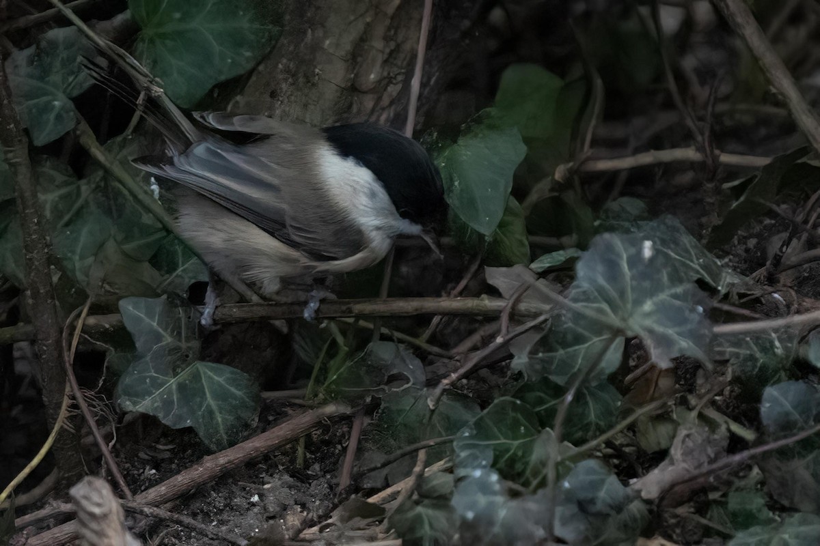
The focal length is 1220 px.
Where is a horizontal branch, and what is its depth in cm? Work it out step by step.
Pixel: (374, 309)
Opposite edges: (214, 314), (547, 307)
Size in the image = √((547 - 214)² + (314 - 307)²) = 333 px
True size ≈ 10.1 cm
Depth = focal length × true size / size in the image = 1220 × 10.1 / 333 = 37.0 cm
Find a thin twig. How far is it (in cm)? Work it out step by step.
Pixel: (559, 432)
Opposite edges: (548, 538), (610, 337)
Size in the image = √((610 - 548)² + (538 - 337)²) = 210 px
True size ≈ 5.4 cm
Depth = focal length × true size / size in the image = 1220 × 5.4 / 210 = 31.4 cm
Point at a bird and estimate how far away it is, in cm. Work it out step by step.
Pixel: (283, 190)
Opposite edges: (86, 69), (433, 226)
Size in the image = √((433 - 86)² + (226 - 69)²) = 381 px
True size ≈ 12.3 cm
Depth = focal length × true size / size in the image = 1220 × 12.3 / 381 = 39.4 cm
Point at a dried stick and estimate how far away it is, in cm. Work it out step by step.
Pixel: (82, 399)
Opposite edges: (69, 317), (126, 497)
Size in the image = √((126 - 69)² + (497 - 317)²) = 189 px
True size ≈ 5.6 cm
Depth = focal length × true size / size in the image = 1220 × 5.6 / 189 = 36.1 cm
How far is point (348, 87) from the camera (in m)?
0.411
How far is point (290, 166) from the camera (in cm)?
39.6
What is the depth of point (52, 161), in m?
0.401
